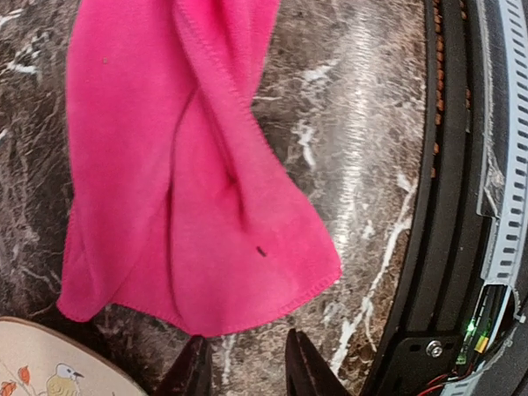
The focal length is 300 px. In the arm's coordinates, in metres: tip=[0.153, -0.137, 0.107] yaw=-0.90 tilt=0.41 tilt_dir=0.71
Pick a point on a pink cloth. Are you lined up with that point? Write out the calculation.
Pink cloth: at (193, 232)
Spot straight below the gripper: (250, 274)
Gap right in the image ≈ -0.033 m
Gap up in the image ≈ 0.026 m
Image right, in the arm's axes = (cos(yaw), sin(yaw)) = (cos(-0.90), sin(-0.90)) = (0.622, -0.783)
Image up, in the arm's axes = (-sin(yaw), cos(yaw)) = (0.783, 0.622)
Move = gap right * image right + gap up * image up = -0.033 * (0.622, -0.783) + 0.026 * (0.783, 0.622) = (0.000, 0.042) m
Goal = tip + move = (0.153, -0.137) + (0.000, 0.042) = (0.153, -0.095) m
Length of the move = sqrt(0.000^2 + 0.042^2) = 0.042 m
Lined up (within 0.02 m)? 0.042 >= 0.02, so no
